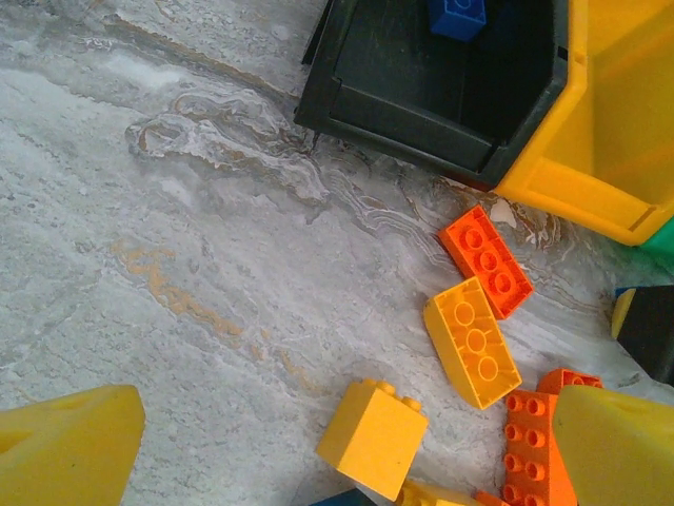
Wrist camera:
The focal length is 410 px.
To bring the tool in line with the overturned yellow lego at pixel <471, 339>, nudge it right.
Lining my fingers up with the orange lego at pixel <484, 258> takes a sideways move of 8.4 cm to the right.
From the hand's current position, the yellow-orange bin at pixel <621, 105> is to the right.
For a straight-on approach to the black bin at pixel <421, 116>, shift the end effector 3.8 cm to the right and 4.4 cm up.
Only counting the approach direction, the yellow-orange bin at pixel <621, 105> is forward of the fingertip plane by 25.5 cm.
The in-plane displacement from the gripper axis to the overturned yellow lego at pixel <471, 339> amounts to 6.9 cm to the right and 6.9 cm down.
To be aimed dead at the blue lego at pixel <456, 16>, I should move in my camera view up.
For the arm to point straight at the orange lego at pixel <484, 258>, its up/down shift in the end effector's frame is 4.0 cm down.
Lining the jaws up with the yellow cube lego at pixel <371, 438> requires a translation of 1.1 cm to the right and 7.9 cm down.
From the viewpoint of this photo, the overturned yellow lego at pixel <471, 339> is 22.8 cm away.
